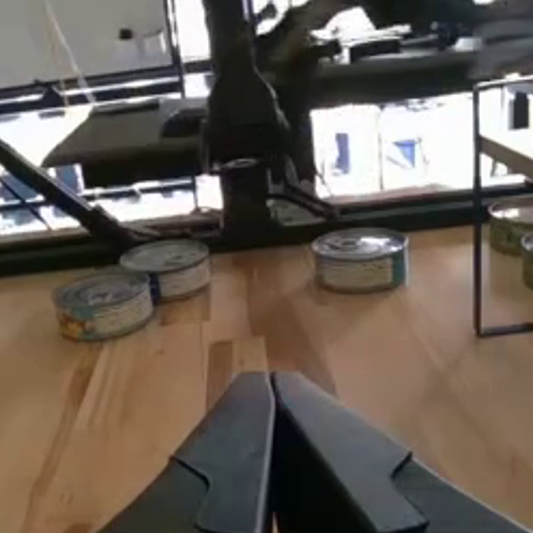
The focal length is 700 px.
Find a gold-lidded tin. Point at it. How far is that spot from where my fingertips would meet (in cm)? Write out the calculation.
Where the fingertips would meet: pixel (279, 400), depth ≈ 10.9 cm
Gold-lidded tin: pixel (104, 304), depth ≈ 57.9 cm
Forward = object depth − fingertip depth = 57.9 − 10.9 = 47.0 cm
Right of the fingertips ≈ -9.9 cm
Down from the fingertips ≈ 0.0 cm
Total distance = √(forward² + right² + down²) = √(47.0² + (-9.9)² + 0.0²) = 48.0 cm
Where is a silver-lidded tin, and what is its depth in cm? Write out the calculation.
Pixel: (362, 254)
Opposite edges: (317, 260), (405, 260)
Apparent size = 405 − 317 = 88 px
Real size ≈ 7.6 cm
Depth = focal length × real size / apparent size = 700 × 7.6 / 88 = 60.5 cm
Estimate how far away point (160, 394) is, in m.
0.49
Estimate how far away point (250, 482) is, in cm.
6.9
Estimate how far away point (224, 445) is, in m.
0.08
